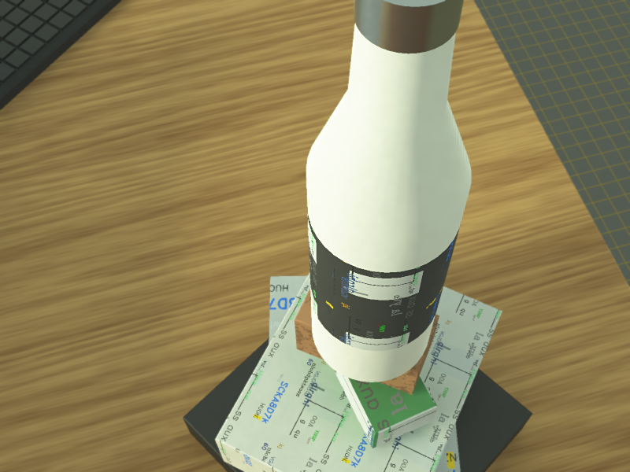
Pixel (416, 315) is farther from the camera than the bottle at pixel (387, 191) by seven centimetres.
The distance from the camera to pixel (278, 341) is forty-eight centimetres.
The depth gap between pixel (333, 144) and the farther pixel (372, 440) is seventeen centimetres.
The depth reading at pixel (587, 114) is one hundred fifty-one centimetres.
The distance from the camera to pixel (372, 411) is forty-three centimetres.
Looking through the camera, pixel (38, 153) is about sixty-nine centimetres away.
